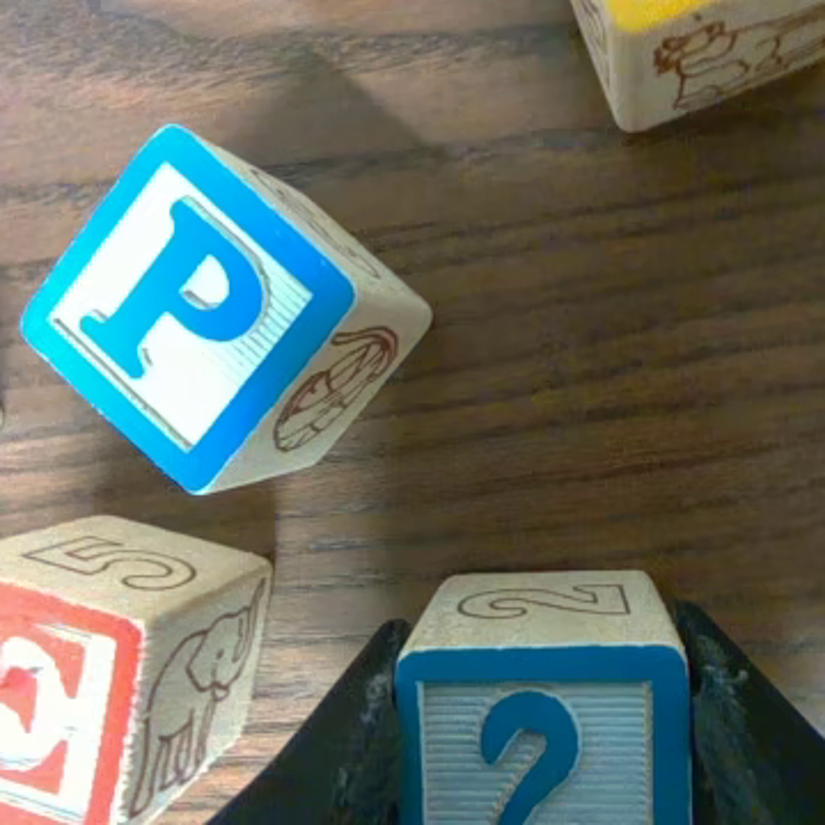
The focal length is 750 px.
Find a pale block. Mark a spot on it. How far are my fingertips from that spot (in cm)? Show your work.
Where the fingertips would meet: pixel (522, 682), depth ≈ 9.5 cm
Pale block: pixel (544, 668), depth ≈ 7.6 cm
Forward = object depth - fingertip depth = 7.6 - 9.5 = -1.9 cm
Right of the fingertips ≈ 0.2 cm
Down from the fingertips ≈ -0.8 cm
Straight-line distance = √(forward² + right² + down²) = √((-1.9)² + 0.2² + (-0.8)²) = 2.1 cm
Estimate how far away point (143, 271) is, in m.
0.080
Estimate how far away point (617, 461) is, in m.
0.104
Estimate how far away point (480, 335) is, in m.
0.106
